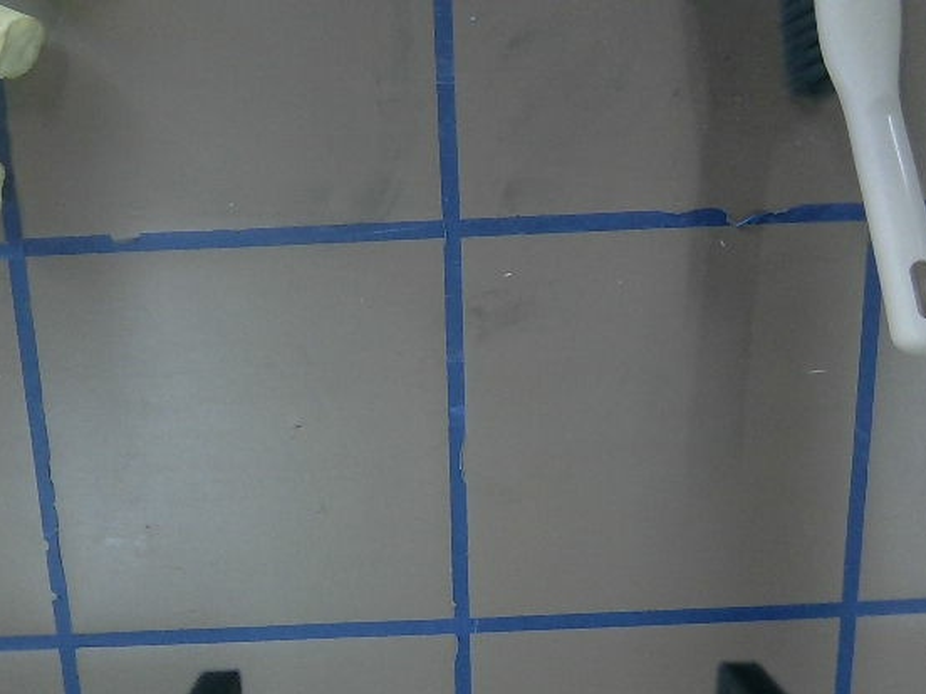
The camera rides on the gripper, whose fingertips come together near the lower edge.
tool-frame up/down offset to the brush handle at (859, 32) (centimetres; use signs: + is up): +21
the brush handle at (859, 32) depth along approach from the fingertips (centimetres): 22
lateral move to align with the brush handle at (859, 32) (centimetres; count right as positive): +20
